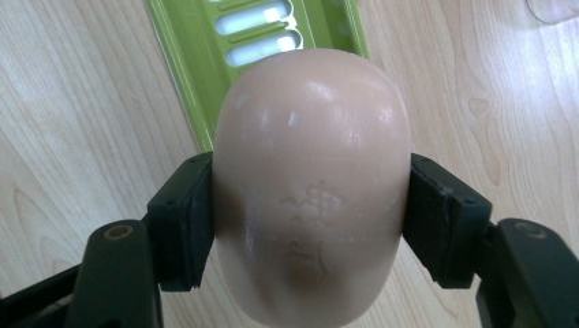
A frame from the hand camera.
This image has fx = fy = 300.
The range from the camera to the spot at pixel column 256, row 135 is 7 cm.
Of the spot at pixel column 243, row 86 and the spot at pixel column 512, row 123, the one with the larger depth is the spot at pixel column 512, row 123.
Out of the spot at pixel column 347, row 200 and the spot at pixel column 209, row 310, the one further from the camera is the spot at pixel column 209, row 310.
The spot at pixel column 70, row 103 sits 16 cm from the camera.
